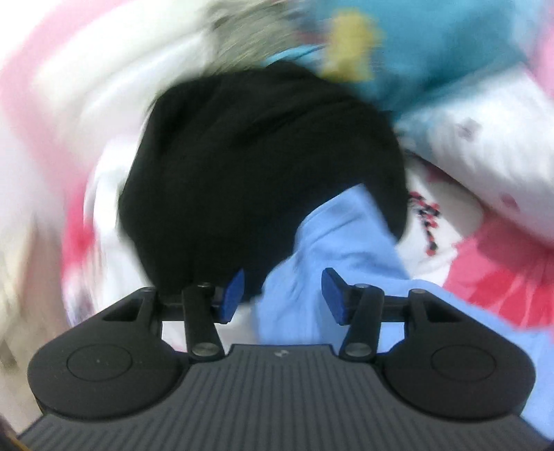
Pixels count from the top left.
The camera is separated from the point at (252, 266) by 217 millimeters.
Of the point at (133, 390) and the point at (336, 56), the one nearer the lens is the point at (133, 390).
The estimated depth of the point at (85, 375) from the camera is 40 millimeters.
The Euclidean distance from the point at (85, 375) to the point at (492, 245) measures 366 millimeters.
From the camera's viewpoint, the farther of the point at (429, 35) and the point at (386, 306) is the point at (429, 35).
